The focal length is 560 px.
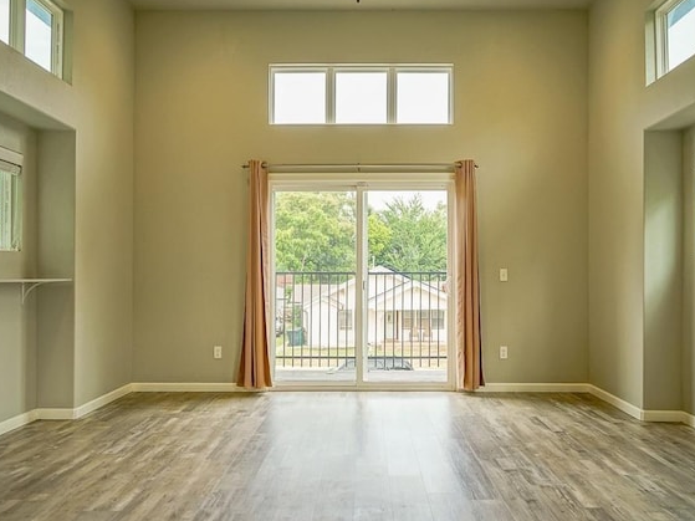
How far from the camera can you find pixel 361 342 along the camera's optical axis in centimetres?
552

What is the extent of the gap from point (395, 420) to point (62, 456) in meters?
2.30

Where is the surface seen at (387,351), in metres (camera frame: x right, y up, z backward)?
(0.40, -0.91, -5.58)

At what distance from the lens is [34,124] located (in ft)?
14.0

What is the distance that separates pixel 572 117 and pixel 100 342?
4866 millimetres

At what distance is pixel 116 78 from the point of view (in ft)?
17.0

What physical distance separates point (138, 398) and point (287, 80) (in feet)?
11.1

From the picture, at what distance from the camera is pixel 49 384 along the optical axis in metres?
4.44

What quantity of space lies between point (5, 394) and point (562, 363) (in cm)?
476

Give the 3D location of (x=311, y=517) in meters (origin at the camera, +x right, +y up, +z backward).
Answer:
(-0.17, -1.19, -2.58)

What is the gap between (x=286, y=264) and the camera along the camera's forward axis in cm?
562

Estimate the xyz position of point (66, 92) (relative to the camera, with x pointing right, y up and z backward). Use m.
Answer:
(-2.16, 1.29, -4.33)

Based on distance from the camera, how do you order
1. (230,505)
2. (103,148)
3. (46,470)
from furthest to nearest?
(103,148), (46,470), (230,505)

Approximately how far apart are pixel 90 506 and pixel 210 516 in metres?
0.63

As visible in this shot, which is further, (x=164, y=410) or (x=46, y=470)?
(x=164, y=410)

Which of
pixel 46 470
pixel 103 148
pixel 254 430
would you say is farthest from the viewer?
pixel 103 148

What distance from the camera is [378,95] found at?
18.2 feet

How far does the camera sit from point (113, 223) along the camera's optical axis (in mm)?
5127

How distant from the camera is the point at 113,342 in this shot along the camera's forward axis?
5.13m

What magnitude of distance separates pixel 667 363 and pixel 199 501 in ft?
11.8

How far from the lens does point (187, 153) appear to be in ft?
18.1

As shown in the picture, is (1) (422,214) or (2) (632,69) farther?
(1) (422,214)

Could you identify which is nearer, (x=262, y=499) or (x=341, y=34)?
(x=262, y=499)
